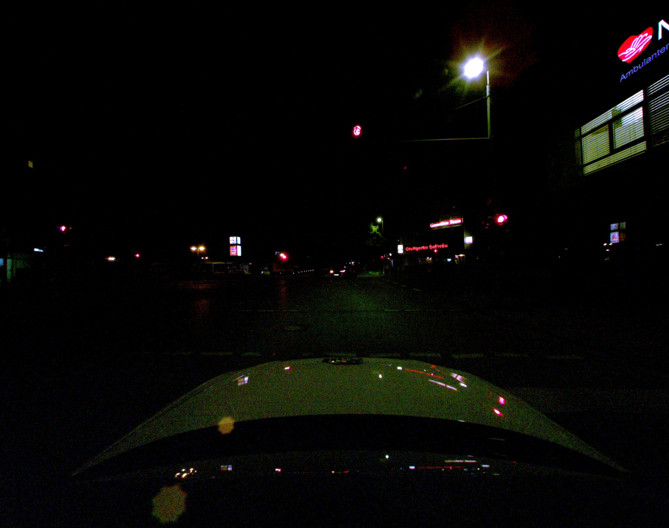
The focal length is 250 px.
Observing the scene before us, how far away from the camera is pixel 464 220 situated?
32.8 m

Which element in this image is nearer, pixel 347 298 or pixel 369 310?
pixel 369 310

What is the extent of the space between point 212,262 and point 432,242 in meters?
41.2

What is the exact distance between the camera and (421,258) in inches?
1696

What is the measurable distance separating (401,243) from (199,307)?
38493 millimetres

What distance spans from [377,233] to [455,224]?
1090cm

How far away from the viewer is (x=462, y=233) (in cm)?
3310

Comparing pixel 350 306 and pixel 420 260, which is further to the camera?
pixel 420 260

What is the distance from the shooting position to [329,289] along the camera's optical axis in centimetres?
1548

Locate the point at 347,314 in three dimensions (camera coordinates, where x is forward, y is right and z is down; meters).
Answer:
(7.61, 0.25, 1.57)

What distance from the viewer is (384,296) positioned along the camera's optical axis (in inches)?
468

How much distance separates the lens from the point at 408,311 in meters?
8.17

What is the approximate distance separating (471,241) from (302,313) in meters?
30.8

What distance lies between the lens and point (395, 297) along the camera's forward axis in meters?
11.4

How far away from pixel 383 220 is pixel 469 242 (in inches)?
496

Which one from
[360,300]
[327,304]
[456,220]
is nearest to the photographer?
[327,304]

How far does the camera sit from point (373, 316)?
720 centimetres

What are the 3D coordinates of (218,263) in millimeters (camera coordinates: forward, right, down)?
(51040, -24594, 243)

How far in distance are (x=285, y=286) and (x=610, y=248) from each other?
1933 centimetres

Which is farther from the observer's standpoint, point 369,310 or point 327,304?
point 327,304

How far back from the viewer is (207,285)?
23050 mm

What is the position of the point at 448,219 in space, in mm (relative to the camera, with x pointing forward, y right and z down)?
(34576, 15167, -5828)

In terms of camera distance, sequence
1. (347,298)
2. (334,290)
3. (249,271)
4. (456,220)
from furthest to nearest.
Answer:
(249,271)
(456,220)
(334,290)
(347,298)
